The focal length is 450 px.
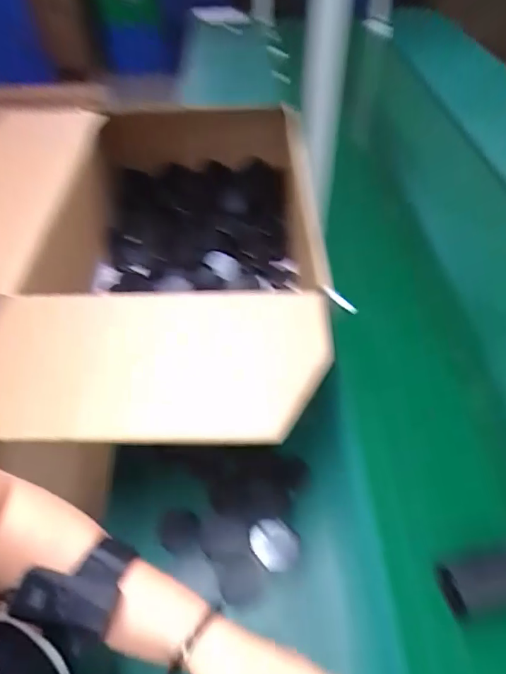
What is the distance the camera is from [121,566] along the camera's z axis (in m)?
0.341

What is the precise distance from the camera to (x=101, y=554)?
344 millimetres

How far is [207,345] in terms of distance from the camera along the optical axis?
62.8 centimetres

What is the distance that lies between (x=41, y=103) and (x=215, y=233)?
1692mm

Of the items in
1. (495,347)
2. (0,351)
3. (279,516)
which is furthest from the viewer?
(495,347)

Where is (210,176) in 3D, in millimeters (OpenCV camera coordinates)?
(-91, -341, 948)

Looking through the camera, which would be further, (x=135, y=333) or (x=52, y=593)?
(x=135, y=333)

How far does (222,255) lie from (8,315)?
0.402 m

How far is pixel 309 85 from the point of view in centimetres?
120.3

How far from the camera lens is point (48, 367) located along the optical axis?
0.649 m

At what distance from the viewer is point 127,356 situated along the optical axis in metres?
0.642

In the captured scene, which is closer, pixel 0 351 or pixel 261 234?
pixel 0 351

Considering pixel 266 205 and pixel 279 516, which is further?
pixel 266 205

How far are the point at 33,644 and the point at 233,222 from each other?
0.736 m

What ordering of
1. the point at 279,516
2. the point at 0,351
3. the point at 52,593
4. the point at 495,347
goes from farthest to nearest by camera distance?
the point at 495,347
the point at 0,351
the point at 279,516
the point at 52,593

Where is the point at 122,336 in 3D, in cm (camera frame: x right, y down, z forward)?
(-17.8, 0.0, 61.0)

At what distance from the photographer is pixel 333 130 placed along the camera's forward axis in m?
1.487

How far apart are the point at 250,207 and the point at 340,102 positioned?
2.277ft

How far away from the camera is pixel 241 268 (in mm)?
856

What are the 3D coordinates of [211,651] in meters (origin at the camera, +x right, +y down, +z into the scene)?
(-0.029, 0.217, 0.309)

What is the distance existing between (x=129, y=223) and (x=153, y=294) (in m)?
0.461

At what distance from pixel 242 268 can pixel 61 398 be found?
393 millimetres

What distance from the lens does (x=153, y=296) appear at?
54.1 centimetres
